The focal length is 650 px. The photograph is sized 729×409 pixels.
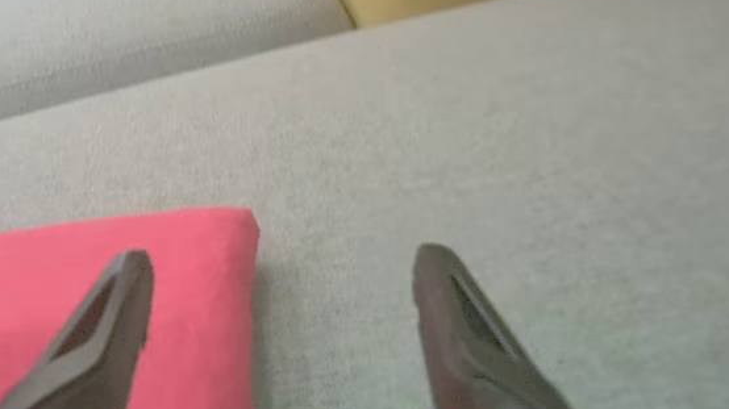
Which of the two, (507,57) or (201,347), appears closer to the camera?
(201,347)

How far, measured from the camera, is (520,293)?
0.204 metres

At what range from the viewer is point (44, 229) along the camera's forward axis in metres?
0.197

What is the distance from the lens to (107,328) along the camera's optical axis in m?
0.085

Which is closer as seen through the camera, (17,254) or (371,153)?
(17,254)

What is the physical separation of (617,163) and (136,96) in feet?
0.860

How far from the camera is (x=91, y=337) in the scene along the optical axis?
8.4 cm

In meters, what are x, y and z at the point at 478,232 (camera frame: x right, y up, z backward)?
(0.038, -0.009, -0.227)

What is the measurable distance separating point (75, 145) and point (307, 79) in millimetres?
126

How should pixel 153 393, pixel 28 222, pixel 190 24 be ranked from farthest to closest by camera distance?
1. pixel 190 24
2. pixel 28 222
3. pixel 153 393

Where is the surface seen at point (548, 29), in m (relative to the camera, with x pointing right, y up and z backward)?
(0.097, 0.094, -0.366)

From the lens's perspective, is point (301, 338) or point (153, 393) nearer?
point (153, 393)

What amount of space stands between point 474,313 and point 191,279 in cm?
10.9

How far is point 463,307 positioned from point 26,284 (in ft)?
0.445

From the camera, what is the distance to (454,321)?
0.091 metres

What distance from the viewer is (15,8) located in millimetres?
600

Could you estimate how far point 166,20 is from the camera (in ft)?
1.870

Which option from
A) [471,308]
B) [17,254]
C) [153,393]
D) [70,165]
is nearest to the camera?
[471,308]

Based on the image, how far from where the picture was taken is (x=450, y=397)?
87 mm

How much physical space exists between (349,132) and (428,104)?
40mm

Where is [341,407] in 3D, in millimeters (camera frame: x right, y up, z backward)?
(-6, -55, -176)

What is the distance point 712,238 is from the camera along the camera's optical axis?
0.716 ft

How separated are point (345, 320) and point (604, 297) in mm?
76
